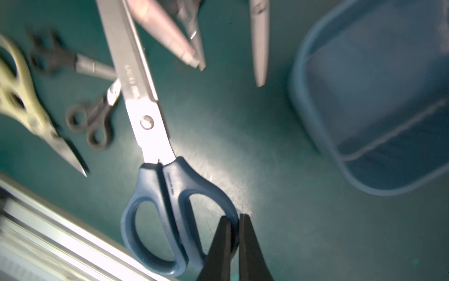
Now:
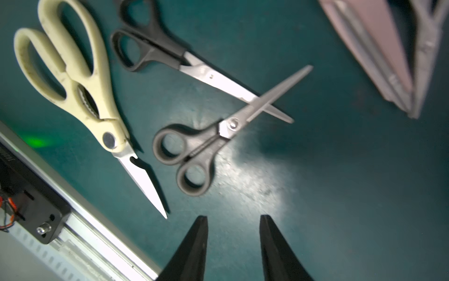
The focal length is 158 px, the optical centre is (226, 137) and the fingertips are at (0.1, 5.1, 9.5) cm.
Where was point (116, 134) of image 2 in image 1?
[39, 119]
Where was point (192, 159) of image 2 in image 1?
[92, 122]
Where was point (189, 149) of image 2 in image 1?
[89, 116]
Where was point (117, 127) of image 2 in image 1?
[39, 114]
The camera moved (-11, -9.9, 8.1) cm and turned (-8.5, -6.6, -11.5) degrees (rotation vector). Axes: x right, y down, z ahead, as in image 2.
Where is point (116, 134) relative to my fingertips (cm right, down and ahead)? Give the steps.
In image 1: (39, 119)
Lens distortion: small
Without the rotation = (39, 119) rotated by (8.5, 6.6, 11.5) degrees = (80, 65)
Shift in y = 65 − 134 = -69 px
Pixels from centre = 65 − 137 = -72 px
Depth = (focal length × move down − pixels from centre × move ahead) / shift = (158 × (-9.9) − (-72) × 8.1) / (-69) = (-1564.2 − (-583.2)) / (-69) = -981 / (-69) = 14.2 cm
Right of the camera = (x − centre x) × depth / focal length = (116 − 226) × 14.2 / 158 = -9.9 cm
Down from the camera = (y − centre y) × depth / focal length = (134 − 137) × 14.2 / 158 = -0.3 cm
From the fingertips = (right, down, depth) − fingertips = (-9.9, -0.3, 14.2) − (0.1, 5.1, 9.5) = (-10.0, -5.4, 4.7) cm
Between the fingers? no
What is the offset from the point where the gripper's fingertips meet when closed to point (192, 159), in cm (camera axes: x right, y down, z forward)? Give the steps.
In image 1: (92, 122)
Lens distortion: small
Without the rotation = (92, 122) rotated by (8.5, 6.6, 11.5) degrees = (124, 77)
Shift in y = 77 − 159 = -82 px
Pixels from centre = 77 − 137 = -60 px
Depth = (focal length × move down − pixels from centre × move ahead) / shift = (158 × (-9.9) − (-60) × 8.1) / (-82) = (-1564.2 − (-486)) / (-82) = -1078.2 / (-82) = 13.1 cm
Right of the camera ≈ -2.9 cm
Down from the camera ≈ 1.6 cm
From the fingertips = (right, down, depth) − fingertips = (-2.9, 1.6, 13.1) − (0.1, 5.1, 9.5) = (-3.0, -3.5, 3.6) cm
Between the fingers? no
